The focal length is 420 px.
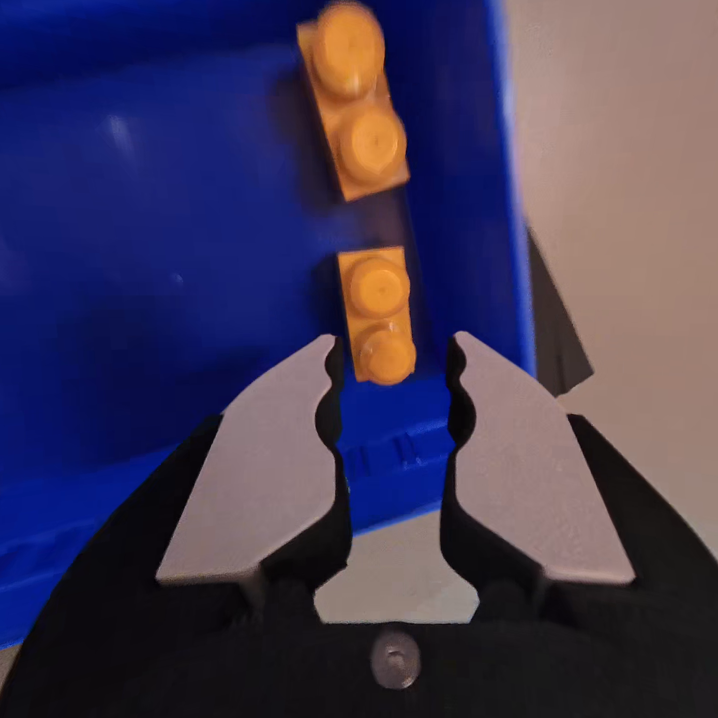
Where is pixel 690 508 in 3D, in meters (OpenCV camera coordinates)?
(0.289, 0.129, 0.334)

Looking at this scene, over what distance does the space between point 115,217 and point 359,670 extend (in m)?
0.23

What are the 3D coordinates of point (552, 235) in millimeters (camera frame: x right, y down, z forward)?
(118, -75, 242)

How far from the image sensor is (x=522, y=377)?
0.10 meters

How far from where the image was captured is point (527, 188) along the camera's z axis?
232 millimetres

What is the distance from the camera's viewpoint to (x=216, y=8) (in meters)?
0.17

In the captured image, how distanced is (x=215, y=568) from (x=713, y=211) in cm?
33.1

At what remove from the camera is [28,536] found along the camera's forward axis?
0.698 ft

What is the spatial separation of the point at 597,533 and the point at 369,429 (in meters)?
0.16

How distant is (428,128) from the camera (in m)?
0.18

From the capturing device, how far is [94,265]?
0.734 feet

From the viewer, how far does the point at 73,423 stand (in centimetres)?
24.6

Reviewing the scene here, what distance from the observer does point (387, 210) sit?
228 mm

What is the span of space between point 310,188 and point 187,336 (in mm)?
104

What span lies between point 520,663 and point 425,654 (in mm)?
11

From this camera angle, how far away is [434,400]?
233mm

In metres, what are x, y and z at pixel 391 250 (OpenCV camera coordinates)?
(0.017, -0.051, 0.195)
